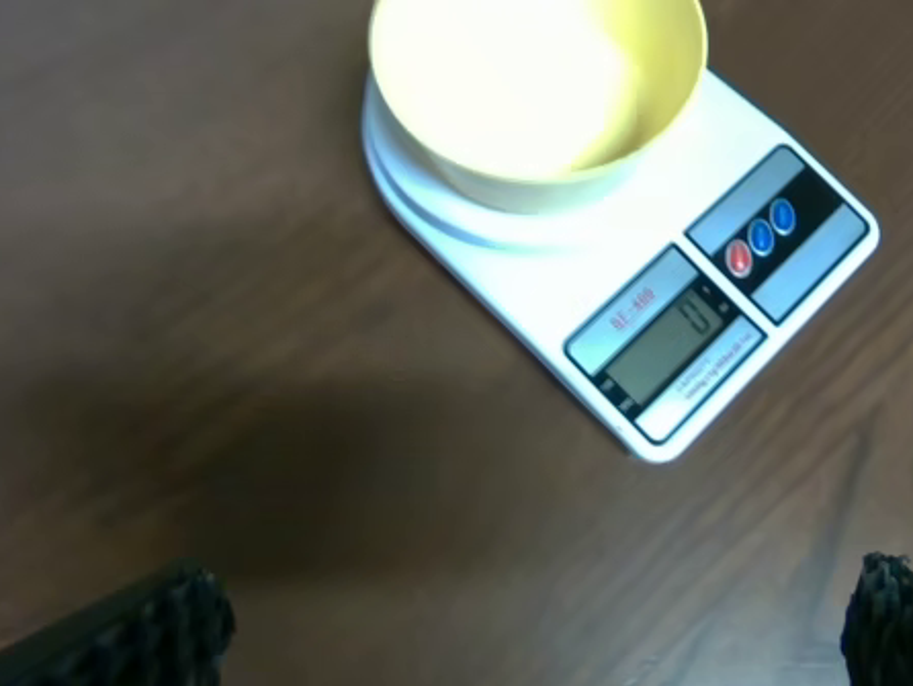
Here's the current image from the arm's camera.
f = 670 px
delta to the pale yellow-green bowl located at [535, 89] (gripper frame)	3 mm to the left, 55 mm up, 227 mm forward
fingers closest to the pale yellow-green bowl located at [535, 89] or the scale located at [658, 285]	The scale
